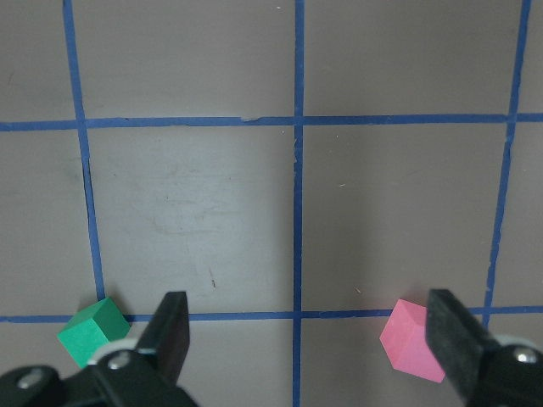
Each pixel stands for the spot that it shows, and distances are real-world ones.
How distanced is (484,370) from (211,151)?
0.377 metres

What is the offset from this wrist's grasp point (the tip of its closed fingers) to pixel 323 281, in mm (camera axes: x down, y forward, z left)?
(58, 324, -44)

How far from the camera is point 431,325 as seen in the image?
0.459 feet

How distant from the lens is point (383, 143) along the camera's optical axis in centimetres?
44.6

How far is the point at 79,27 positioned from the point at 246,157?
21.8cm

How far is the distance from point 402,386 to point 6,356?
50.9 cm

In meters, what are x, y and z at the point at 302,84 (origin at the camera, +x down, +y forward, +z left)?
(-0.127, 0.429, -0.026)

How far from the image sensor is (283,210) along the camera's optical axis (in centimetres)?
46.1

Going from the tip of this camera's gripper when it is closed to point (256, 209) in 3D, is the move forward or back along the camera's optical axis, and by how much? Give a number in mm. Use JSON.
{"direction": "forward", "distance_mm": 301}

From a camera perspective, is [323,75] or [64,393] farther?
[323,75]

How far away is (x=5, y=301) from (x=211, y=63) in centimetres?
38.0

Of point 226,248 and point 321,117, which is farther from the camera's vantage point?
point 226,248

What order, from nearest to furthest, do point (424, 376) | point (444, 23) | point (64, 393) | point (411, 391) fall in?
point (64, 393), point (444, 23), point (424, 376), point (411, 391)

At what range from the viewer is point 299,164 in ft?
1.473

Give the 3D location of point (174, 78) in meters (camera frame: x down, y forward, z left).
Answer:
(-0.133, 0.425, 0.111)

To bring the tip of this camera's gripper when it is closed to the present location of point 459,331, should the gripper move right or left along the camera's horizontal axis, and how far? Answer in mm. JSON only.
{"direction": "right", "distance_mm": 42}

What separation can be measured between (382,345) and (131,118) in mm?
407

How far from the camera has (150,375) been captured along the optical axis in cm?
9.4

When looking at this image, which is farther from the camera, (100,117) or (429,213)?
(429,213)

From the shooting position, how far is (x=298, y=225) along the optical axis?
465 mm

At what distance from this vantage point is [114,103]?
429 mm

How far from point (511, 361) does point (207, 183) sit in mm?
386

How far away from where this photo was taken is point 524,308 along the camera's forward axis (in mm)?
496

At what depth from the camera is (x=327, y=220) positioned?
465 mm

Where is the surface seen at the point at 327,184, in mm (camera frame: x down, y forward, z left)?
(-20, 455, -57)

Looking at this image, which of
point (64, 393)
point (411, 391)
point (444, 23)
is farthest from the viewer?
point (411, 391)

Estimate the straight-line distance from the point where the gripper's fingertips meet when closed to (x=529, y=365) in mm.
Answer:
81
